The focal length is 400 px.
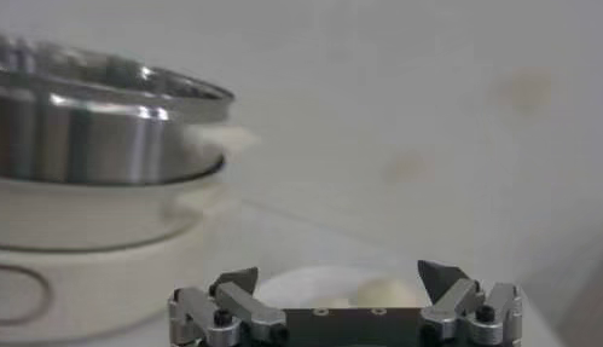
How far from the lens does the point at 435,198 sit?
669 mm

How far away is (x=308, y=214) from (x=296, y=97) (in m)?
0.205

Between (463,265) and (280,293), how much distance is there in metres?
0.375

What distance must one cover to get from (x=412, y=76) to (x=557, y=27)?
22.7 centimetres

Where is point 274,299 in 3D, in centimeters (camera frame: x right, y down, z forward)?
(-3.0, 14.6, 46.1)

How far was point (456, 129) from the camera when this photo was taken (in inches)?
25.25

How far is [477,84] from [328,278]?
0.387 m

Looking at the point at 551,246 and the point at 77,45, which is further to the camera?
the point at 77,45

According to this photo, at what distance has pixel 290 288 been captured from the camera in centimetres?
48.6

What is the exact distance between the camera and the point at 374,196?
0.685 m

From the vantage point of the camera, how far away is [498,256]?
0.671 meters

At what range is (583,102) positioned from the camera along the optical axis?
601 millimetres

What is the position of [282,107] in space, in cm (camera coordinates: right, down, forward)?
(-3.2, -11.3, 68.4)

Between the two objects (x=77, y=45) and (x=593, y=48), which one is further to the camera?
(x=77, y=45)

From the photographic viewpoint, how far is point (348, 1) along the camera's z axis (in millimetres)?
642

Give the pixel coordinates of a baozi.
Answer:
(380,295)

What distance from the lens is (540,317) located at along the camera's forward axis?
64.2cm

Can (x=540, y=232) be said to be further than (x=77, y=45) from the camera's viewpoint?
No
